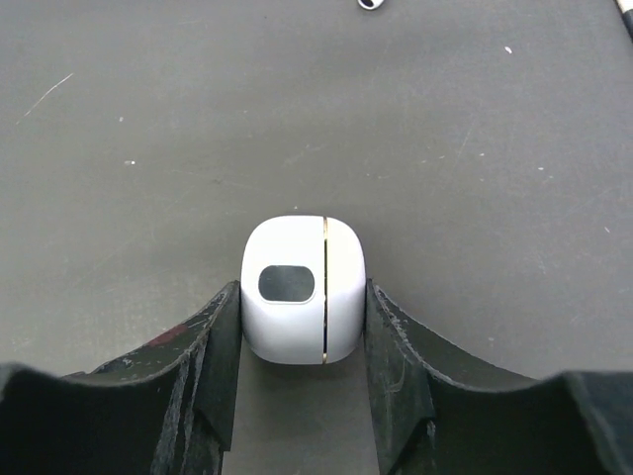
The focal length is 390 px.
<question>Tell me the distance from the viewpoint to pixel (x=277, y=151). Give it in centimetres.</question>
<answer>16.8 cm</answer>
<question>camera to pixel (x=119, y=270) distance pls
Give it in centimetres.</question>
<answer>15.2 cm</answer>
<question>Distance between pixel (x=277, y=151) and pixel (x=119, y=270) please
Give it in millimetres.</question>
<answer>80 mm</answer>
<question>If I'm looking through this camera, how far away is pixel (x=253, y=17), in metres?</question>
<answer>0.184 m</answer>
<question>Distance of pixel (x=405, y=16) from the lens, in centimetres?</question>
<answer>19.0 cm</answer>
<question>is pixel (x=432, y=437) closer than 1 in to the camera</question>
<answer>no</answer>
